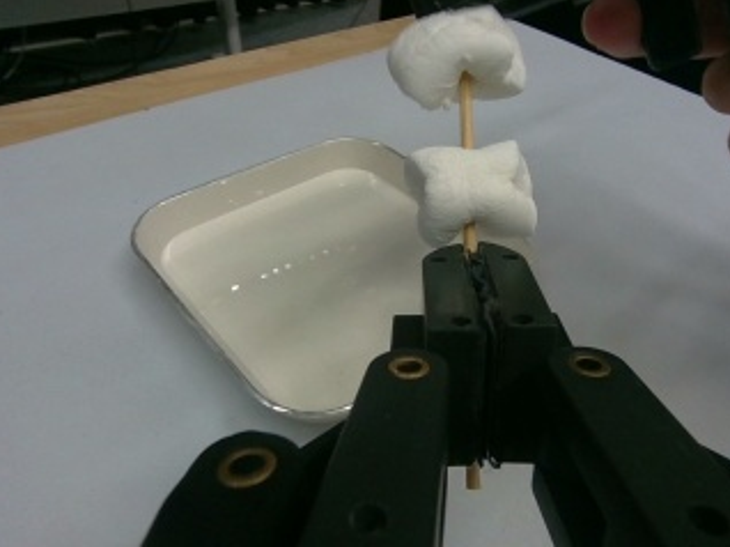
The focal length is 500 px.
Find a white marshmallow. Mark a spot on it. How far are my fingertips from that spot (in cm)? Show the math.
Where the fingertips would meet: at (464, 304), depth ≈ 11.4 cm
White marshmallow: at (457, 42), depth ≈ 9.8 cm
Ahead = object depth - fingertip depth = 9.8 - 11.4 = -1.6 cm
Right of the fingertips ≈ -0.3 cm
Down from the fingertips ≈ -5.2 cm
Total distance = √(ahead² + right² + down²) = √((-1.6)² + (-0.3)² + (-5.2)²) = 5.4 cm
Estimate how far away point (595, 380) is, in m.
0.07
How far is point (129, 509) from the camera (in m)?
0.16
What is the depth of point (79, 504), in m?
0.16
